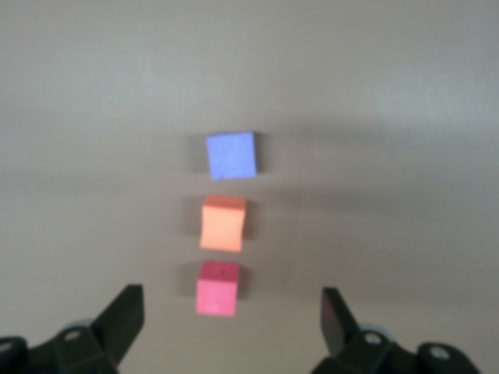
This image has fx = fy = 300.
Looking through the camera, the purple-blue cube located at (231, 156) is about 40.4 cm away.
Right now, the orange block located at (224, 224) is 26.9 cm from the gripper tips.
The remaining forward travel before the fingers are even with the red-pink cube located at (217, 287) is 28.3 cm.
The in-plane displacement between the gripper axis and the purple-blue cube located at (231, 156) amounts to 1.7 cm left and 8.6 cm up.
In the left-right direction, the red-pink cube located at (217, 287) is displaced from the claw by 4.2 cm left.
